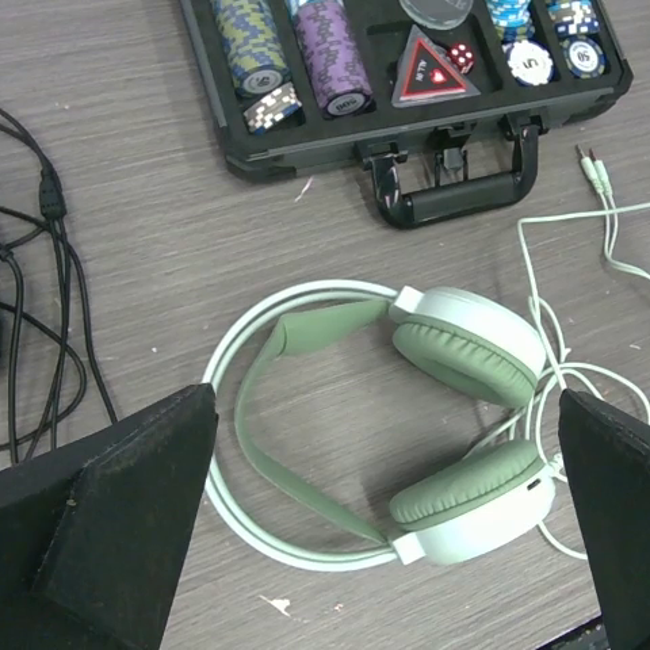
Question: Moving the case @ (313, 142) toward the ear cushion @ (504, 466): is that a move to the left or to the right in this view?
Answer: Right.

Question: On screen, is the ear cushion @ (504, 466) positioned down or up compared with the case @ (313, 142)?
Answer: Down.

